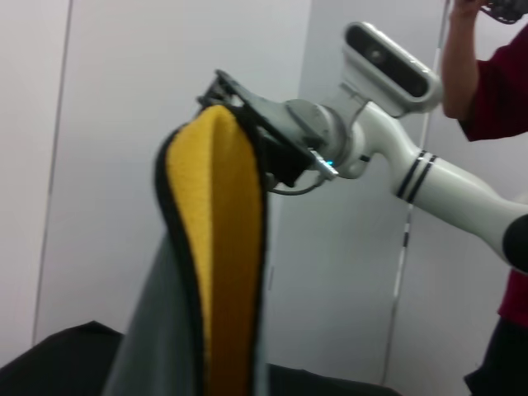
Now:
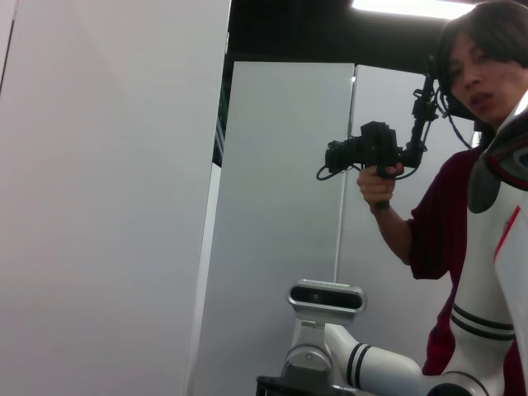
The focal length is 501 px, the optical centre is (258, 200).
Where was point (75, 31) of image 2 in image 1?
out of view
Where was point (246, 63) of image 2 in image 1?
out of view
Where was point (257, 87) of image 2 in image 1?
out of view
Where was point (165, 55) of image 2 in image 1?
out of view
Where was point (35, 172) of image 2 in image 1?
[123, 19]
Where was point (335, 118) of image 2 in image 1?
out of view
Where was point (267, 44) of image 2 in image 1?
out of view
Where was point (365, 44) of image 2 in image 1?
out of view
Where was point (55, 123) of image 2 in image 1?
out of view
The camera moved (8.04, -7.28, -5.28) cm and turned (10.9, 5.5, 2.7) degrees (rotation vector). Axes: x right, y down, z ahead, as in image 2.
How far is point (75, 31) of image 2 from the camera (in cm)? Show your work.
Same point in image 1: out of view, so can't triangulate
Estimated depth ≈ 94.4 cm
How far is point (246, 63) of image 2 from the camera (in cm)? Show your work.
Same point in image 1: out of view, so can't triangulate
Estimated depth ≈ 157.5 cm
